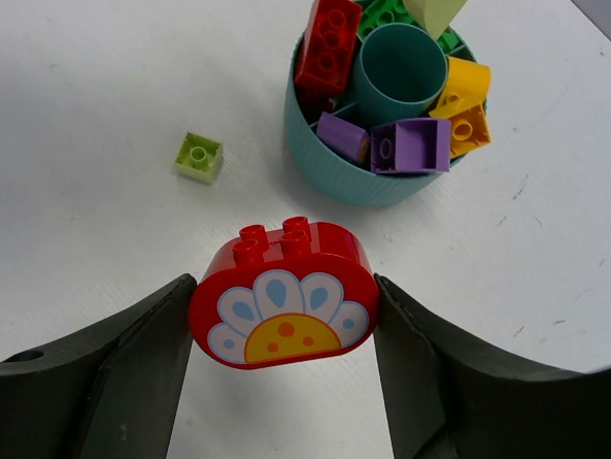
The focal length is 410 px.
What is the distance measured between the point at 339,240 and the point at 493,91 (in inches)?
14.64

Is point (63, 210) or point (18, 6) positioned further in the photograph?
point (18, 6)

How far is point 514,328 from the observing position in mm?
365

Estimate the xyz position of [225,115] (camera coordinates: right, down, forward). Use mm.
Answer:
(-74, -105, 373)

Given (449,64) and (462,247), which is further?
(462,247)

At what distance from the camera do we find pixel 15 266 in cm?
31.6

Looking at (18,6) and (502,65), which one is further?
(502,65)

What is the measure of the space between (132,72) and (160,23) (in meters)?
0.059

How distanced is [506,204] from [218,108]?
0.290m

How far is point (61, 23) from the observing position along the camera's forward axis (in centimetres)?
37.1

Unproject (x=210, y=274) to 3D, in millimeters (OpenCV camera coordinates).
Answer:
(-29, 14, 125)

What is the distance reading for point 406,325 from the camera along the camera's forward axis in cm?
10.0

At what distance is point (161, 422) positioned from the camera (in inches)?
4.23

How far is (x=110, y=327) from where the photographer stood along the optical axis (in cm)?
9.3

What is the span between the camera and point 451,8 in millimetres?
189

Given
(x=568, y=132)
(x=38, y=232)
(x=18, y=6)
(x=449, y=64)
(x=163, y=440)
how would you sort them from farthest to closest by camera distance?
(x=568, y=132), (x=18, y=6), (x=38, y=232), (x=449, y=64), (x=163, y=440)

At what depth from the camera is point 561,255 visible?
39.0 centimetres

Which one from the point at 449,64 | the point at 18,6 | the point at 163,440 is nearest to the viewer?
the point at 163,440

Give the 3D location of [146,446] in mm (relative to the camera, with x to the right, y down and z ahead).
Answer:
(-39, 54, 98)

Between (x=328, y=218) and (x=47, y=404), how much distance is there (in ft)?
1.021

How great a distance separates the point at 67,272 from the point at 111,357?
0.937 feet

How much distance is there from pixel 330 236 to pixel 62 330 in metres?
0.274

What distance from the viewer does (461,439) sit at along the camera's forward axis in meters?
0.067
